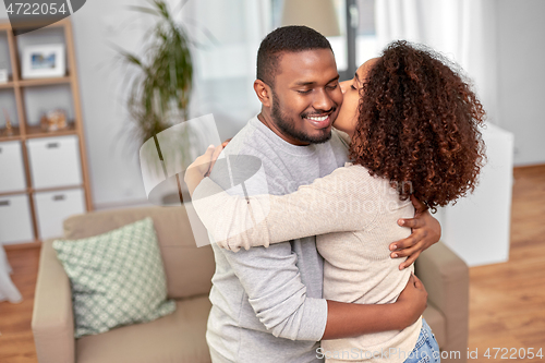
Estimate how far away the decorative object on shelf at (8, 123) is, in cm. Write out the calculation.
Edge pixels: (5, 108), (9, 135)
Real size ≈ 20.1 cm
Apparent size = √((9 − 5)² + (135 − 108)²) = 27 px
Focal length ≈ 540 px
Depth = focal length × real size ÷ apparent size = 540 × 20.1 ÷ 27 = 402.0 cm
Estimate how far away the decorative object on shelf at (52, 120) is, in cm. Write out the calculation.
Edge pixels: (40, 120), (67, 120)
Real size ≈ 19.8 cm
Apparent size = 67 − 40 = 27 px
Depth = focal length × real size ÷ apparent size = 540 × 19.8 ÷ 27 = 396.0 cm
